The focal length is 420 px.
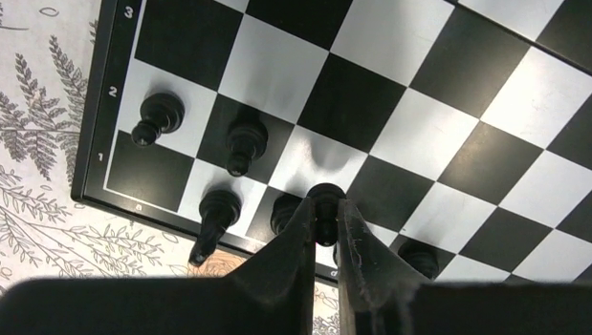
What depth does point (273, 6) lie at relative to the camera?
0.137 meters

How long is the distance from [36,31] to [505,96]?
18.1 centimetres

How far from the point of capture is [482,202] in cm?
17.3

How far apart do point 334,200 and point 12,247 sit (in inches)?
7.58

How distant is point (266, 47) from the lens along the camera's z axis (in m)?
0.145

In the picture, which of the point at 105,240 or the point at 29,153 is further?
the point at 105,240

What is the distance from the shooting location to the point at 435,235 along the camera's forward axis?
185 millimetres

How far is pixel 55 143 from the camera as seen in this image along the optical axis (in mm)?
194

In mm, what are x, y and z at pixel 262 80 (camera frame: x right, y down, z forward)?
(-12, -32, 152)

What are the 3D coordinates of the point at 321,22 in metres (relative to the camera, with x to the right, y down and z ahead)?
(0.009, -0.049, 0.138)

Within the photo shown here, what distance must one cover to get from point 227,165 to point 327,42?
58 mm

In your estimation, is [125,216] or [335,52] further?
[125,216]

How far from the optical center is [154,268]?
235 mm

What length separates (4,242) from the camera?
23.1cm

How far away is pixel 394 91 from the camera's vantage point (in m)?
0.149

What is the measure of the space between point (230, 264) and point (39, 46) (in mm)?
134

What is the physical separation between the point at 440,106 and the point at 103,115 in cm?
12.9

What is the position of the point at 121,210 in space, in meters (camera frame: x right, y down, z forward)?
(-0.077, 0.019, 0.192)

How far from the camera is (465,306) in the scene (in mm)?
31

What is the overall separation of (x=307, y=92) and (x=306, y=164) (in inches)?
1.25

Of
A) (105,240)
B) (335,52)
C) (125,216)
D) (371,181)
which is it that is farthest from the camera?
(105,240)

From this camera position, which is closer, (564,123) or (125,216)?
(564,123)

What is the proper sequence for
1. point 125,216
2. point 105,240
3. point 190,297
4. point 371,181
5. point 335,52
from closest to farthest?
point 190,297 < point 335,52 < point 371,181 < point 125,216 < point 105,240
